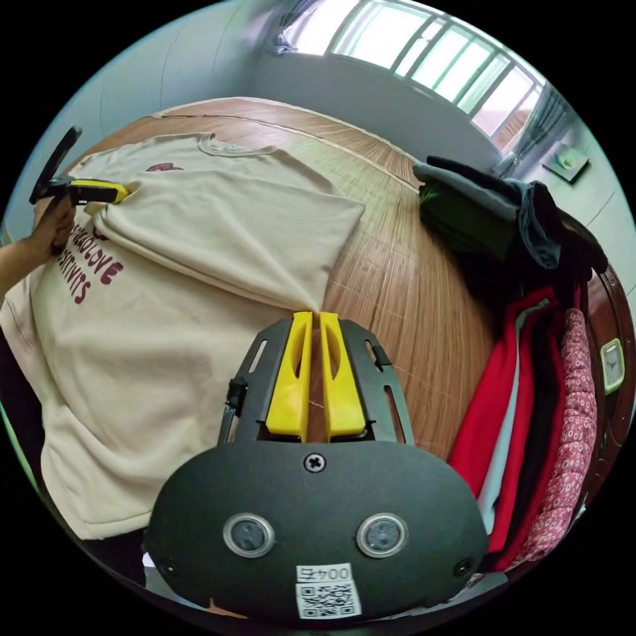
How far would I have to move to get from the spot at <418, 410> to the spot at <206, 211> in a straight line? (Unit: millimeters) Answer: 330mm
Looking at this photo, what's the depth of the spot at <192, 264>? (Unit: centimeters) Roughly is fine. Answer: 14cm
